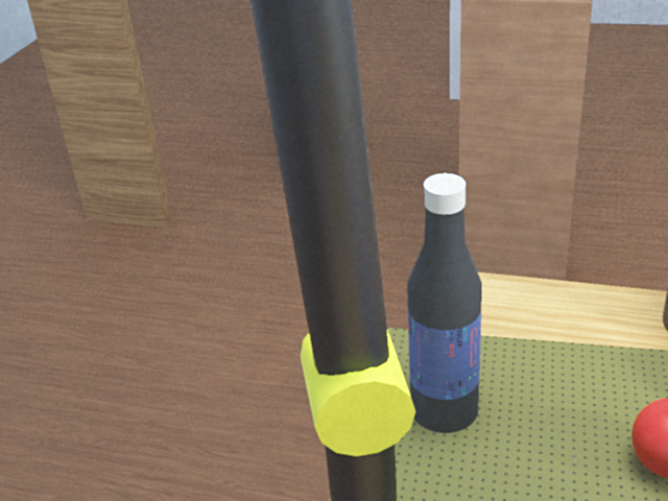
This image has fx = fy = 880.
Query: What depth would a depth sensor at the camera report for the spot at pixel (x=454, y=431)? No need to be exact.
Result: ~76 centimetres.
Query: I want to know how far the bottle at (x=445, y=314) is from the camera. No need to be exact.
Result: ~69 centimetres.
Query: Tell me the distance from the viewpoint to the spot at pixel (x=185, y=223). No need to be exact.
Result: ~273 centimetres.
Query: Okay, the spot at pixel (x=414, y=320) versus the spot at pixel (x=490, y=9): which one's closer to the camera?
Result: The spot at pixel (x=414, y=320).
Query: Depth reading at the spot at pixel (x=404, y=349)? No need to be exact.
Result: ~85 centimetres.
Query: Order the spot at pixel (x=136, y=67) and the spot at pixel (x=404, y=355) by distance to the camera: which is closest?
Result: The spot at pixel (x=404, y=355).
